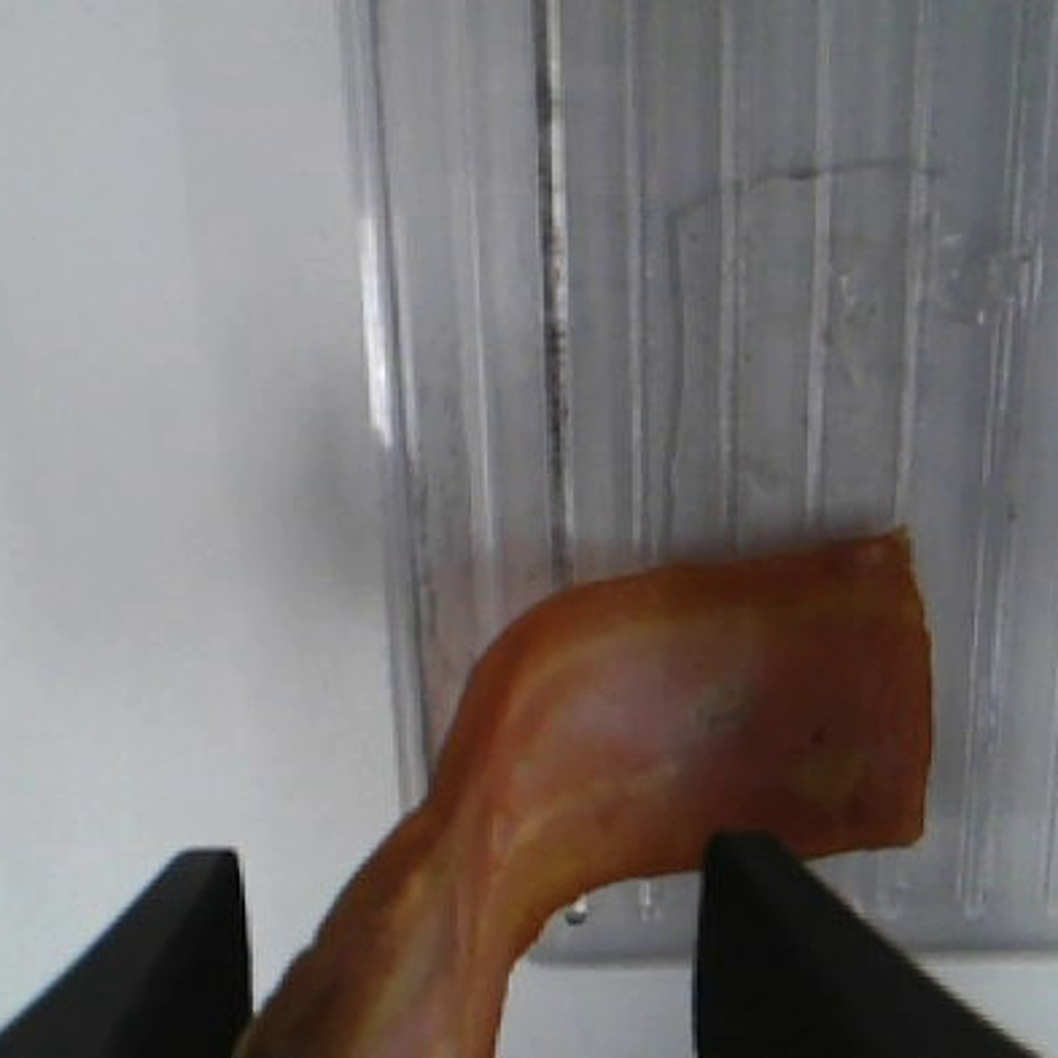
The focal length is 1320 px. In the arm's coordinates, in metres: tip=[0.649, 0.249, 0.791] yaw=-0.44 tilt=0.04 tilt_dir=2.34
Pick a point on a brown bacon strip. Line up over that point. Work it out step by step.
Brown bacon strip: pixel (682, 730)
Where the gripper would land: (461, 898)
Offset right in the picture ~ 0.028 m
Offset up in the picture ~ -0.006 m, ignoring height (the point only appears above the landing spot because of the viewpoint)
Picture right, in the arm's axes = (cos(yaw), sin(yaw)) = (cos(-0.44), sin(-0.44)) = (0.905, -0.426)
Picture up, in the arm's axes = (-sin(yaw), cos(yaw)) = (0.426, 0.905)
Move = offset right * picture right + offset up * picture up = 0.028 * (0.905, -0.426) + (-0.006) * (0.426, 0.905) = (0.023, -0.017) m
Target = tip + move = (0.649, 0.249) + (0.023, -0.017) = (0.672, 0.232) m
Length of the move = sqrt(0.023**2 + (-0.017)**2) = 0.029 m
Lined up to begin with (within 0.02 m)? 0.029 >= 0.02, so no
